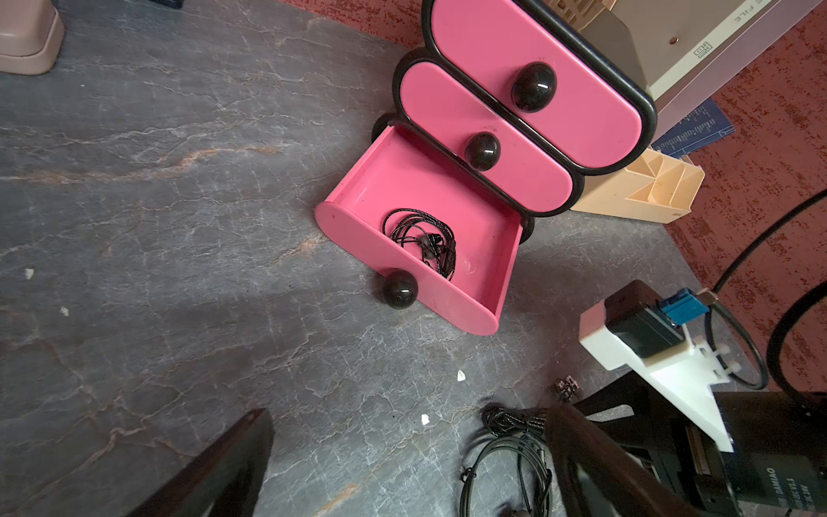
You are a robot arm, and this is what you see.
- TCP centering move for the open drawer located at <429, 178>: right 0.022m and up 0.013m
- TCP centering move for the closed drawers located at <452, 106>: right 0.037m and up 0.083m
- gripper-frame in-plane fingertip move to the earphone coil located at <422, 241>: right 0.012m and down 0.028m
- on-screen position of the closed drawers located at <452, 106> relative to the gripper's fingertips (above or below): above
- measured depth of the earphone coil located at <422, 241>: 0.283m
